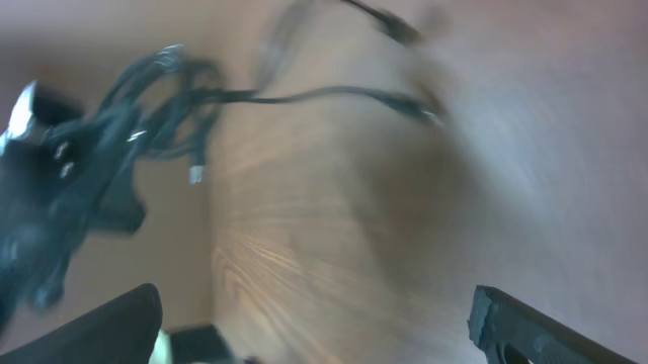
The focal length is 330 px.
Estimate the camera's range to point (209, 200). Roughly is fine. Say it as you would aloud.
Answer: Ninety-five centimetres.
Depth to point (79, 196), please. Roughly is fine. Say it as you would aloud.
Answer: Twenty-three centimetres.
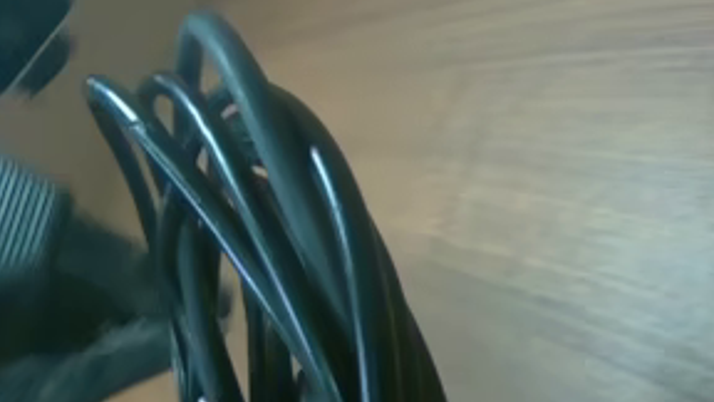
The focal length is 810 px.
Estimate the camera's range to point (48, 167). Roughly is fine. Say it as you would aloud.
Answer: Ninety-three centimetres.
Depth to point (8, 209), please. Roughly is fine. Say it as you would aloud.
Answer: Fifteen centimetres.
